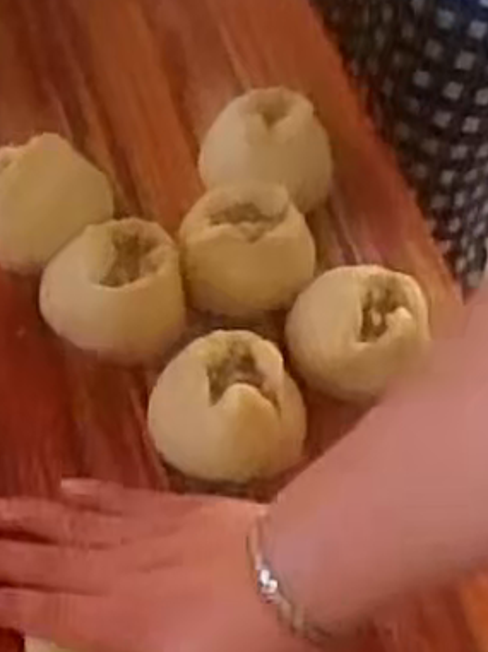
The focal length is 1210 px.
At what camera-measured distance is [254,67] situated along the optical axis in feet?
2.761

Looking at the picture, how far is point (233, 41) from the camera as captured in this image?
844mm

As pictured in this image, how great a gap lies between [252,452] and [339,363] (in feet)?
0.234

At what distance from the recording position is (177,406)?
23.03 inches

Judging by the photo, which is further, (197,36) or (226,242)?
(197,36)

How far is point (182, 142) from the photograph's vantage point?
2.487 feet

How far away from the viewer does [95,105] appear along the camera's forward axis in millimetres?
767

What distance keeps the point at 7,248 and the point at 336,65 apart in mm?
289

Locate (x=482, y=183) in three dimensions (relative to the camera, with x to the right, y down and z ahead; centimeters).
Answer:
(21.1, -12.6, 109.2)

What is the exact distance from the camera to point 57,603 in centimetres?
54.7

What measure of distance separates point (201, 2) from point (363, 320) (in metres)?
0.335

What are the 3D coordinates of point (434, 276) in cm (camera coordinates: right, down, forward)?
(11.1, -2.9, 72.1)

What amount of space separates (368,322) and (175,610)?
18.3 cm

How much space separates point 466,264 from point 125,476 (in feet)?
2.010

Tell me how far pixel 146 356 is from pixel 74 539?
11.5cm

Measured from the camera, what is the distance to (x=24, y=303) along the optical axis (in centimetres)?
66.6

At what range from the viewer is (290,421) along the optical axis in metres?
0.596

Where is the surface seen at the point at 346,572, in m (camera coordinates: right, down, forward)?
(0.041, 0.098, 0.488)

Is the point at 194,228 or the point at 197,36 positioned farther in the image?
the point at 197,36

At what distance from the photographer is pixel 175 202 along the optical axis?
28.52 inches
